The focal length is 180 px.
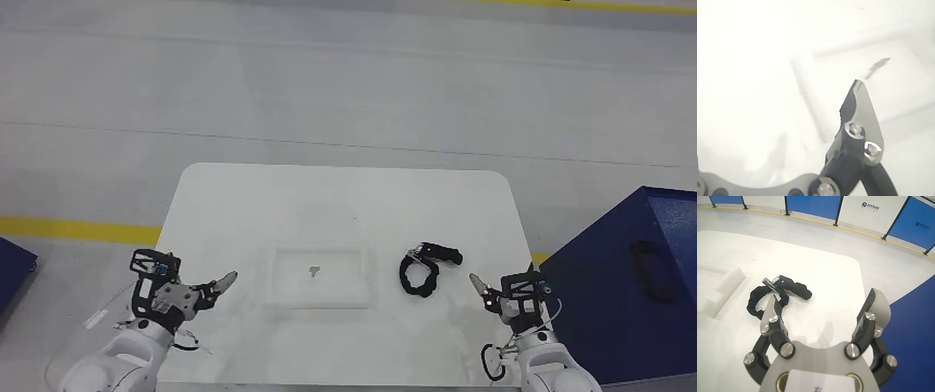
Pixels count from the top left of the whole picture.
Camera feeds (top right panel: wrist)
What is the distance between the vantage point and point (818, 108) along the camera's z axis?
324mm

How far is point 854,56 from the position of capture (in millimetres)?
386

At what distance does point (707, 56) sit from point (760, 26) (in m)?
0.133

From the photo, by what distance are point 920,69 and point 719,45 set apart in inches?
15.92

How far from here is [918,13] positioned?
49.1 centimetres

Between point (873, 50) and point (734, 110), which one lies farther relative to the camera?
point (873, 50)

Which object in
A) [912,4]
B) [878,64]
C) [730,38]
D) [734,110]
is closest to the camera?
[734,110]

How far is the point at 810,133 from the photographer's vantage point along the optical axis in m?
0.306

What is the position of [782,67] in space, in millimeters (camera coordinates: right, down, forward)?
(-62, -56, 340)

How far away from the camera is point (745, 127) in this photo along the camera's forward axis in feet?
0.926

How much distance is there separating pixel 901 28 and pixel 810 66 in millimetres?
245

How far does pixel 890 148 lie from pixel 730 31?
0.359 metres

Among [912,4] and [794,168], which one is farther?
[912,4]

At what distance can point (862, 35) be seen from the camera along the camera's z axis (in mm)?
420

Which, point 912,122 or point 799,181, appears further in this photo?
point 912,122

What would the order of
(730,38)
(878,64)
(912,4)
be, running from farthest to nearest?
1. (912,4)
2. (878,64)
3. (730,38)

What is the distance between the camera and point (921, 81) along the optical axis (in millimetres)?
400

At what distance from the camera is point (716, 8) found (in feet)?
1.178

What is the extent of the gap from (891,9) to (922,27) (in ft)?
0.265

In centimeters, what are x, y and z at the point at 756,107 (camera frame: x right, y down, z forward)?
(-9.8, 1.7, 30.0)

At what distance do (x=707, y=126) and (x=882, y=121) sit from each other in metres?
0.289

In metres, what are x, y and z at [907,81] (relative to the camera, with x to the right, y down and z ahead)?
(0.165, -0.032, 0.391)

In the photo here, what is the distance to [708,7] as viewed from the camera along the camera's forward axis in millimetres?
354
